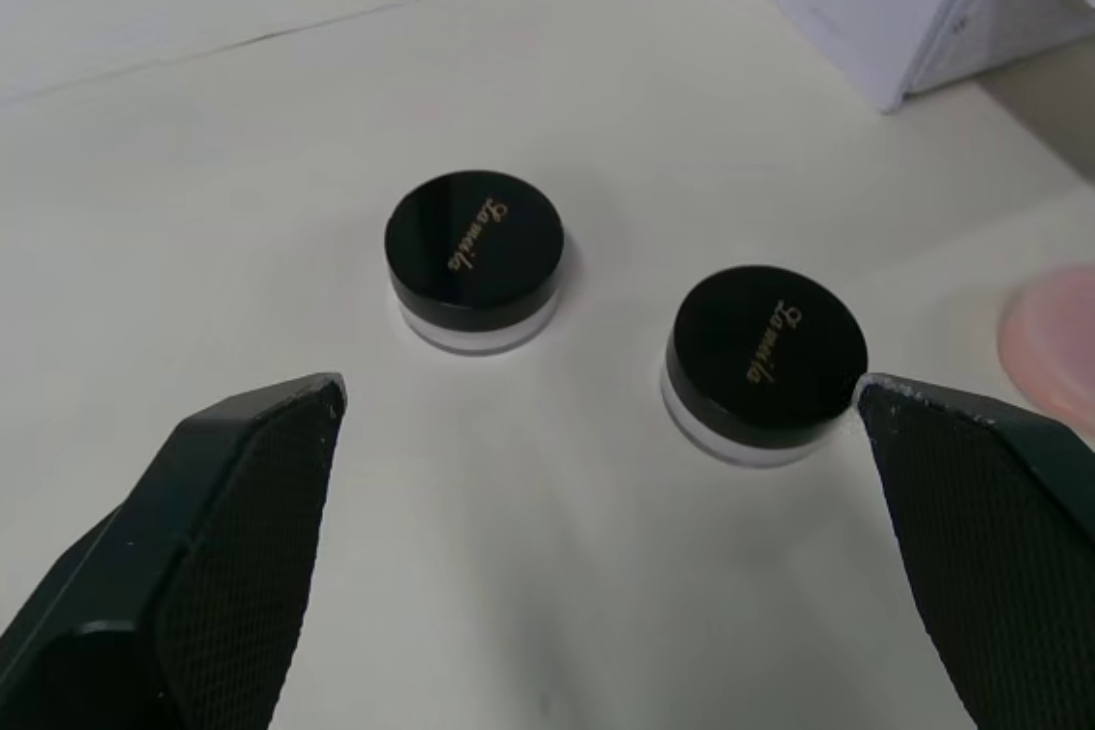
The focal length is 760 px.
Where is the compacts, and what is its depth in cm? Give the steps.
Location: (476, 248)
Endpoints: (475, 170), (475, 354)
Size in the image = 354 - 170 = 184 px
True size ≈ 5.6 cm
Depth = focal length · true size / size in the image = 760 · 5.6 / 184 = 23.1 cm
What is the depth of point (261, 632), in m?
0.07
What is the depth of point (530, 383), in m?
0.22
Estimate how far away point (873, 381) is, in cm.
9.8
